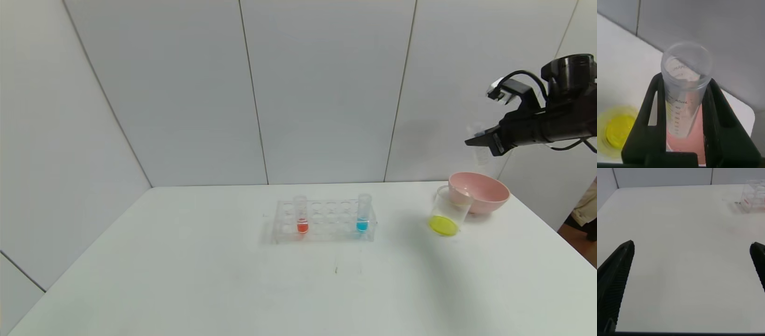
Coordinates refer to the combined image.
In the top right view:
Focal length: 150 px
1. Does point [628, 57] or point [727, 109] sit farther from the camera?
Point [628, 57].
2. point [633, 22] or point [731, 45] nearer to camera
Point [731, 45].
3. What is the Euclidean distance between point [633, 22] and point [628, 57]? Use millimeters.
82 millimeters.
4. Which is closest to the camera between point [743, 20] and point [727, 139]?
Point [727, 139].
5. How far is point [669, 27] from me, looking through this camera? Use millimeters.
310 millimeters.
